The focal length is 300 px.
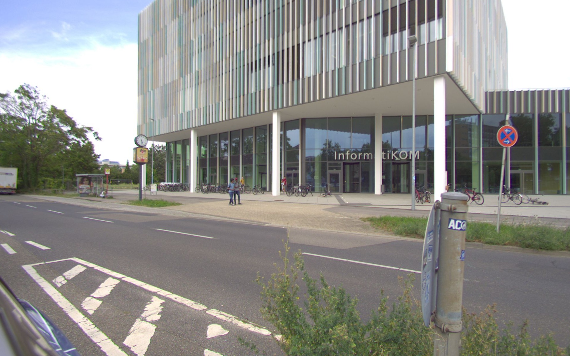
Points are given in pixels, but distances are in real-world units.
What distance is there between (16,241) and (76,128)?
46.8m

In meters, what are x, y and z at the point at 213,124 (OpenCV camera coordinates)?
(-7.92, -5.97, 34.63)

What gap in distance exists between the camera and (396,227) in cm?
979

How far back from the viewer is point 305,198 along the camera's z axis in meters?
25.7

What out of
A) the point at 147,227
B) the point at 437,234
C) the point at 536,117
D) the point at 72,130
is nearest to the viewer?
the point at 437,234

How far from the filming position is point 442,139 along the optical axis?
18.9m

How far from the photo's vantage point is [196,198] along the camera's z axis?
1149 inches

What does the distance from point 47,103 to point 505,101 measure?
6138 cm

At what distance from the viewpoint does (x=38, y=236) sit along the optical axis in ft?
28.1

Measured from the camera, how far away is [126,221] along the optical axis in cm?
1290

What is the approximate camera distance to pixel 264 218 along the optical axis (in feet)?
44.2

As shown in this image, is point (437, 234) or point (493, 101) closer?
point (437, 234)

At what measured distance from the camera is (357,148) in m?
30.8

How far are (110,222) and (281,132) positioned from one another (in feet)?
76.3

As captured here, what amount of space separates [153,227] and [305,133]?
23.1 m

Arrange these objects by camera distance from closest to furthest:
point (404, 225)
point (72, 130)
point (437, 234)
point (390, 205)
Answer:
point (437, 234) → point (404, 225) → point (390, 205) → point (72, 130)

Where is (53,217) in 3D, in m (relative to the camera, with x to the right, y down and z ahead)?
(-10.58, 1.86, 13.79)

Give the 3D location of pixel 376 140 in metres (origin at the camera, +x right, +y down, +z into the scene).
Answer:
(9.48, -3.52, 29.25)

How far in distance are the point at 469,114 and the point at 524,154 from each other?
6315 millimetres

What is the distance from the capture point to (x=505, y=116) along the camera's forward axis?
1149 inches

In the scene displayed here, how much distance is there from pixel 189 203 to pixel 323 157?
1477 cm

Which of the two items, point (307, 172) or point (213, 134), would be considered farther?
point (213, 134)

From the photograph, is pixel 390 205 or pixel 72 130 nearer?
pixel 390 205
